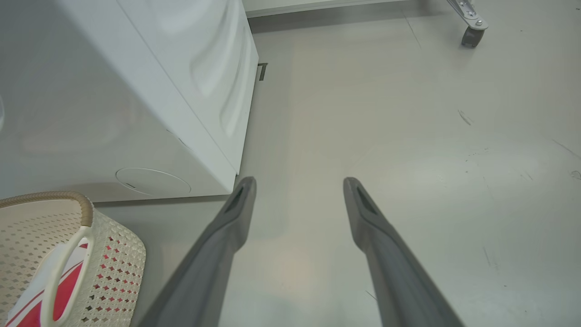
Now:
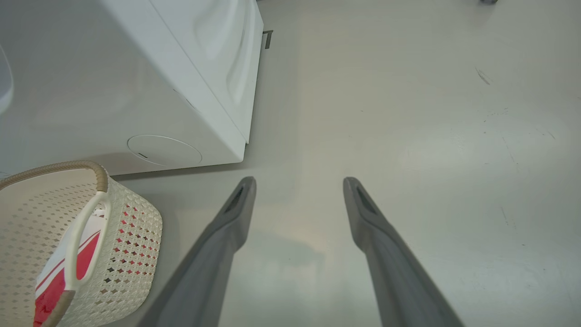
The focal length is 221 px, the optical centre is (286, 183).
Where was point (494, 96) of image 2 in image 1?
[473, 136]
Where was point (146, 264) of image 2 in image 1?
[126, 300]
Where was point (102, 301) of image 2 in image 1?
out of view
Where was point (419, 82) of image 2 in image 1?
[403, 121]
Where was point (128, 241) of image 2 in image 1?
[109, 277]
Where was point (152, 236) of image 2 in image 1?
[134, 270]
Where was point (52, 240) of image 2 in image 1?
[28, 269]
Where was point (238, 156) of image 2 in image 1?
[228, 188]
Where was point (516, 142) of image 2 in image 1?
[495, 182]
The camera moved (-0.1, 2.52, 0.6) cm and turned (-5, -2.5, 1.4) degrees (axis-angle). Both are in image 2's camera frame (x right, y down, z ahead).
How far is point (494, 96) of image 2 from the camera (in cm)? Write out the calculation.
Same point in image 1: (473, 136)
Lens distortion: too large to triangulate
Estimated depth ≈ 38.9 cm
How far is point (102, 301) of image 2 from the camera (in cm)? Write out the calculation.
Same point in image 1: out of view, so can't triangulate
Estimated depth ≈ 28.5 cm
